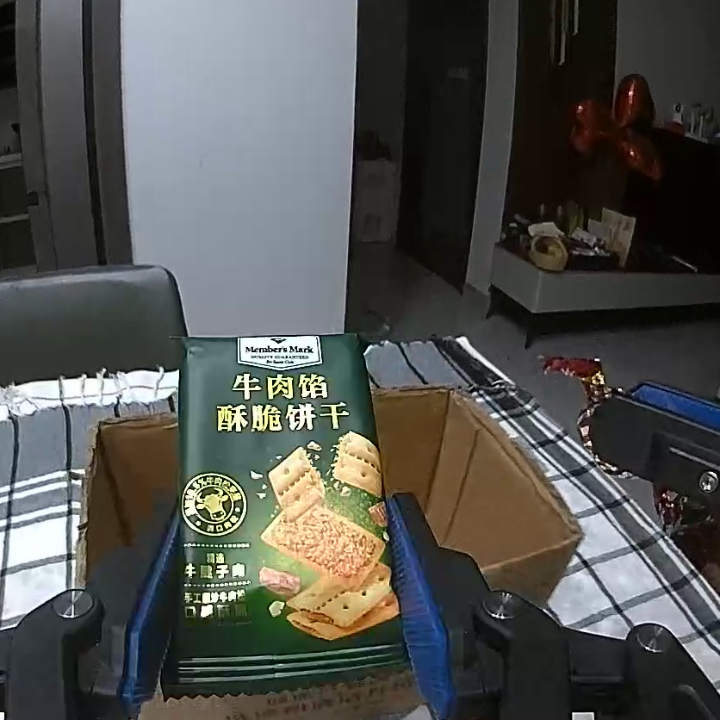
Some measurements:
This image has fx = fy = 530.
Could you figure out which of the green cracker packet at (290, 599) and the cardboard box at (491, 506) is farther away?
the cardboard box
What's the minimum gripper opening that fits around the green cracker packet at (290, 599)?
about 1.7 inches
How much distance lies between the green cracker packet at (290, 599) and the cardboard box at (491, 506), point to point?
about 9.6 inches
